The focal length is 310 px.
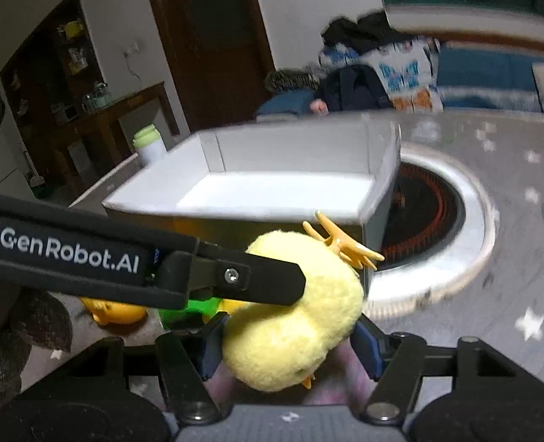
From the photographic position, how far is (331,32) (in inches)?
62.84

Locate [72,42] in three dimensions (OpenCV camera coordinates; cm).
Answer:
(-209.0, -190.3, 239.0)

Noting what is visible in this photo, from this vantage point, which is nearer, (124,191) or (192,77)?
(124,191)

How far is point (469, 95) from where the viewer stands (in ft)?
4.706

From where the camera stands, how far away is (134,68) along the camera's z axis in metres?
2.327

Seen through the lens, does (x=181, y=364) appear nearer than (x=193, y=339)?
Yes

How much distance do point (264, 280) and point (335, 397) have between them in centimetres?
11.0

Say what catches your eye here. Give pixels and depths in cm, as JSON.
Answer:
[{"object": "fluffy yellow plush chick", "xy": [290, 323], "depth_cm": 12.1}, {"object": "white rectangular cardboard box", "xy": [248, 215], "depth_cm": 21.5}]

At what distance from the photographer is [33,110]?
121.75 inches

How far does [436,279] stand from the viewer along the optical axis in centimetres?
21.7

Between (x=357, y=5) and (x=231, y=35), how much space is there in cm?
101.0

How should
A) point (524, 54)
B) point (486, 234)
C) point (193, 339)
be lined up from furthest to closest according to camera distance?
point (524, 54)
point (486, 234)
point (193, 339)

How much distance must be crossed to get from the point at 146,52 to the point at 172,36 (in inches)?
11.07

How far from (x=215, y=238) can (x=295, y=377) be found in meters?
0.143

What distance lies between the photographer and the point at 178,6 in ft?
6.706

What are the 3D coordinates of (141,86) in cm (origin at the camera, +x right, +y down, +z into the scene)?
(-114.4, -118.6, 240.8)

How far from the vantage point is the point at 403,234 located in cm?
27.3

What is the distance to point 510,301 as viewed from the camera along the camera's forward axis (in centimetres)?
17.5
